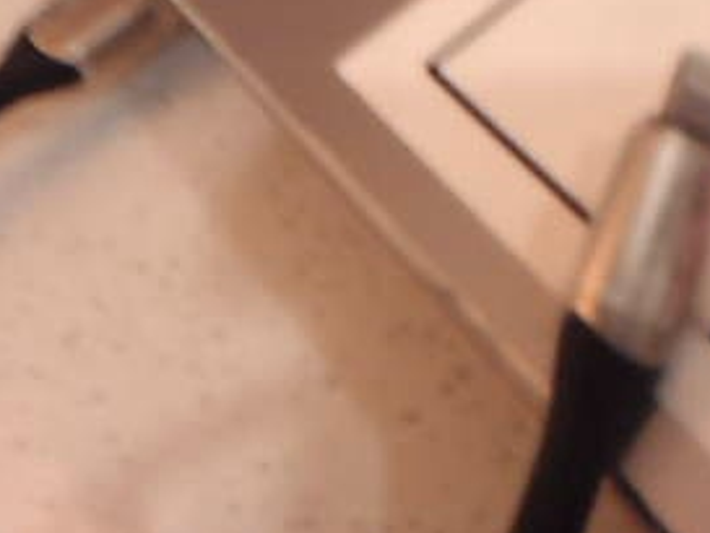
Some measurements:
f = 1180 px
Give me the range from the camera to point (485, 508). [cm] 12.2 cm
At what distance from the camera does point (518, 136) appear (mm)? 115 mm
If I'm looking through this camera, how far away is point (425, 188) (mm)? 117 mm
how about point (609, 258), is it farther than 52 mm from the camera yep
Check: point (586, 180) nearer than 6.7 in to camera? yep
